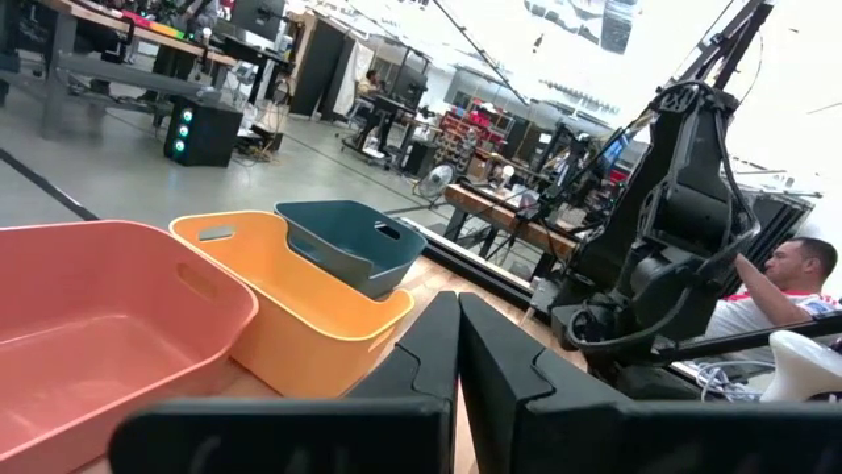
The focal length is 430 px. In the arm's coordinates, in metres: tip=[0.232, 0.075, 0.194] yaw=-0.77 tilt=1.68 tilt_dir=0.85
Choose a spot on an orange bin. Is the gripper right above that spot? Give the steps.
Orange bin: at (311, 344)
Going straight down, the gripper lands: below the image
Error right in the image ≈ -0.045 m
Error up in the image ≈ 0.177 m
Image right, in the arm's axes = (cos(yaw), sin(yaw)) = (cos(-0.77), sin(-0.77)) = (0.718, -0.696)
Image up, in the arm's axes = (-sin(yaw), cos(yaw)) = (0.696, 0.718)
Move = error right · image right + error up · image up = -0.045 · (0.718, -0.696) + 0.177 · (0.696, 0.718) = (0.091, 0.158) m
New position = tip + move = (0.232, 0.075) + (0.091, 0.158) = (0.323, 0.233) m
Length of the move = √(0.091² + 0.158²) = 0.182 m
Lined up (within 0.02 m)? 0.182 ≥ 0.02, so no
